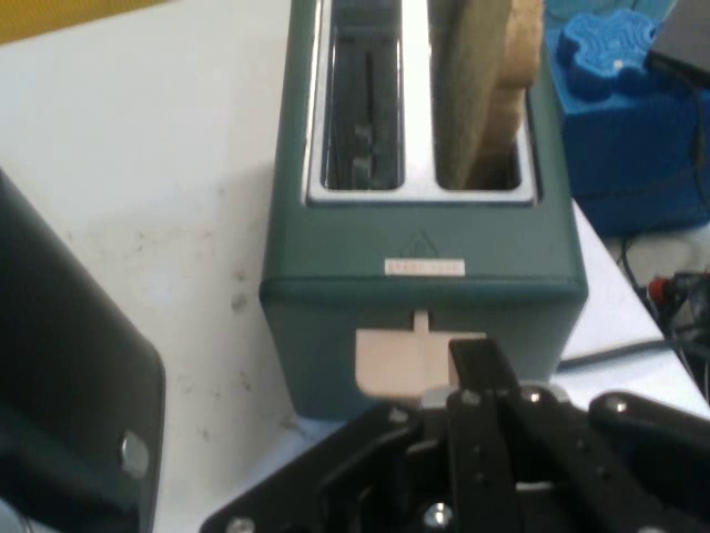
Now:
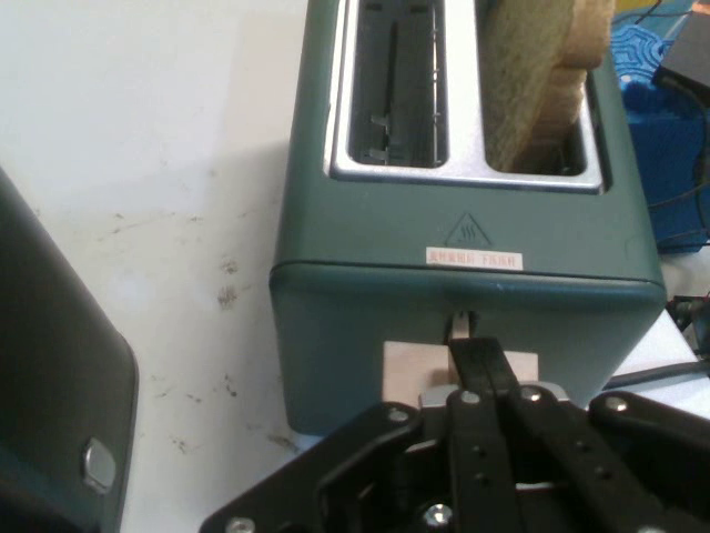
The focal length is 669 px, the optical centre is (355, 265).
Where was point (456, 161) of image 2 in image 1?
[411, 183]
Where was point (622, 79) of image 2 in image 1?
[614, 65]
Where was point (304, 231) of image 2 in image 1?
[285, 252]
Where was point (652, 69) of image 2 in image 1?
[644, 53]
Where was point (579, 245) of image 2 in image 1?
[513, 251]
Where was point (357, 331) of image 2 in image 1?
[336, 331]
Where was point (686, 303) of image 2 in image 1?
[684, 280]
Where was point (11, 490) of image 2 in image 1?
[62, 477]
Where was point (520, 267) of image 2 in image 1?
[463, 272]
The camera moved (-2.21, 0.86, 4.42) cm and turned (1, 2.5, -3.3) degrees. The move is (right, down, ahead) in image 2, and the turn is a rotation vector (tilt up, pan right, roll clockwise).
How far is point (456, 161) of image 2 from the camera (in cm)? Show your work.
Match in image 1: (411, 183)
Lens distortion: small
Without the rotation = (411, 183) rotated by (-1, -2.5, 3.3) degrees = (386, 198)
Parallax in x = 386 - 456 = -70 px
Pixels from centre = 386 - 355 = 31 px
Depth = (focal length * move right - pixels from centre * move ahead) / parallax = (669 * (-2.21) - 31 * 4.42) / (-70) = (-1478.49 - 137.02) / (-70) = -1615.51 / (-70) = 23.1 cm
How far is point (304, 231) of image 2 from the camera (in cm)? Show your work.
Match in image 1: (285, 252)
Lens distortion: small
Without the rotation = (285, 252) rotated by (-1, -2.5, 3.3) degrees = (256, 259)
Parallax in x = 256 - 304 = -48 px
Pixels from centre = 256 - 355 = -99 px
Depth = (focal length * move right - pixels from centre * move ahead) / parallax = (669 * (-2.21) - (-99) * 4.42) / (-48) = (-1478.49 - (-437.58)) / (-48) = -1040.91 / (-48) = 21.7 cm
